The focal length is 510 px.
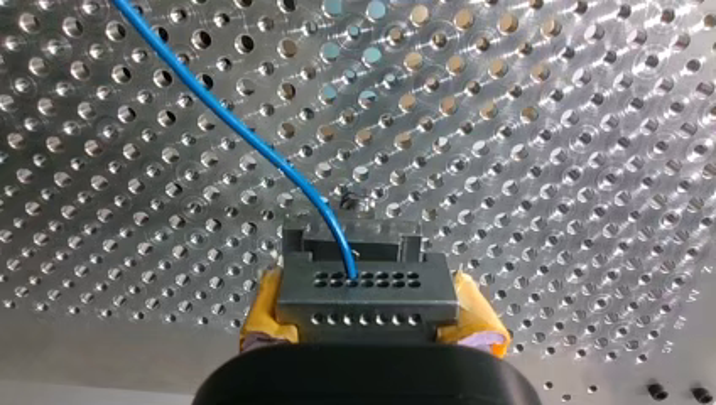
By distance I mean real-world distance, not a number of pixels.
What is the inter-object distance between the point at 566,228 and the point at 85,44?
0.863 feet

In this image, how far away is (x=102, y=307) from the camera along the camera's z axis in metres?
0.319

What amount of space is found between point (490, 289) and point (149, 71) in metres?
0.220

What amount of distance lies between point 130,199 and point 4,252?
0.298ft

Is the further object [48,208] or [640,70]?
[48,208]

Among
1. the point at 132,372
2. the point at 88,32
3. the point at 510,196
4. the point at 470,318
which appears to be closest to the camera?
the point at 470,318

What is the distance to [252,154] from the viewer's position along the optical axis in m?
0.267

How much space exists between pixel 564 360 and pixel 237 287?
213 mm

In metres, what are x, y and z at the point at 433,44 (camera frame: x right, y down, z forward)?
(0.034, -0.080, 0.238)

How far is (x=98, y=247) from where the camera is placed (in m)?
0.297

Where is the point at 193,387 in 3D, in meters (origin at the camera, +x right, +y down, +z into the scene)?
(-0.115, 0.117, 0.351)

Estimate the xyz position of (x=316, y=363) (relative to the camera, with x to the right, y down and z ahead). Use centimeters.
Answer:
(-0.8, 2.6, 8.8)

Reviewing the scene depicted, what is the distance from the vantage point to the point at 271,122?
25.8 centimetres

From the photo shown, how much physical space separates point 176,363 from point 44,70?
195 millimetres

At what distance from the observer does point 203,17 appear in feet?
0.772

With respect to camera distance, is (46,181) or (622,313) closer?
(46,181)

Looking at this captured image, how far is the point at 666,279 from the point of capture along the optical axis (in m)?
0.296

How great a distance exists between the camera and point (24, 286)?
1.023 ft

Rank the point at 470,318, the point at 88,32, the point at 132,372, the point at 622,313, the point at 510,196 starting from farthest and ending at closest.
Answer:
1. the point at 132,372
2. the point at 622,313
3. the point at 510,196
4. the point at 88,32
5. the point at 470,318

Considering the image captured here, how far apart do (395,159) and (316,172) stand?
0.141ft

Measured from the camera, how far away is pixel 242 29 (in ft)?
0.778

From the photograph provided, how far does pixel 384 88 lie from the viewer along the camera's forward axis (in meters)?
0.248

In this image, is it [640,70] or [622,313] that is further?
[622,313]
